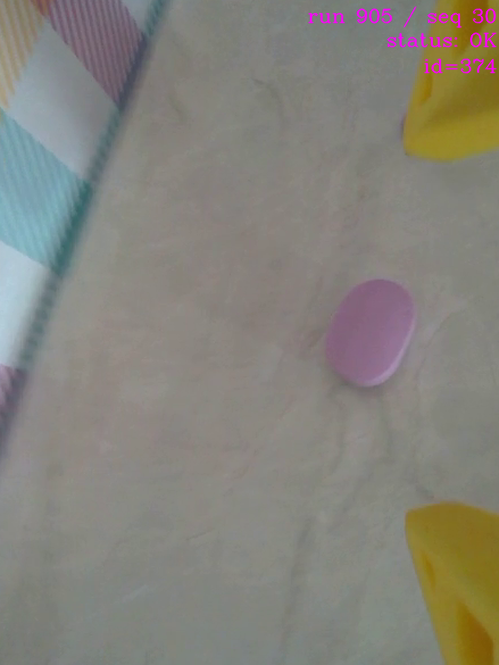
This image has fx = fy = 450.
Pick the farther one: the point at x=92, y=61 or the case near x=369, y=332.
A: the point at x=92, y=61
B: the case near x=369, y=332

A

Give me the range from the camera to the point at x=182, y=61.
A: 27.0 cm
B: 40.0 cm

B

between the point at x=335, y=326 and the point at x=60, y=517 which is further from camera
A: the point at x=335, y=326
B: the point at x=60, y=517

B

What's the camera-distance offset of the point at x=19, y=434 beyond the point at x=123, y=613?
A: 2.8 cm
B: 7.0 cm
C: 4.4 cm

B

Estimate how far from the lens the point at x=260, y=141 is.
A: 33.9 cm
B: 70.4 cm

A

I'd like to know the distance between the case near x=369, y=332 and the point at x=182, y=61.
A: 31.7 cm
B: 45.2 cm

A

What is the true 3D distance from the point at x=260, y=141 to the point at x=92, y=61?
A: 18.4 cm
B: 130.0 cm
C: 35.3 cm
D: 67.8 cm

A

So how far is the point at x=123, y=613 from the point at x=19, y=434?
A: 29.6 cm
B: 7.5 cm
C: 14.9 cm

C

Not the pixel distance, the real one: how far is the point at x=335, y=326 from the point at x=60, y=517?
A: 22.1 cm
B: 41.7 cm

A

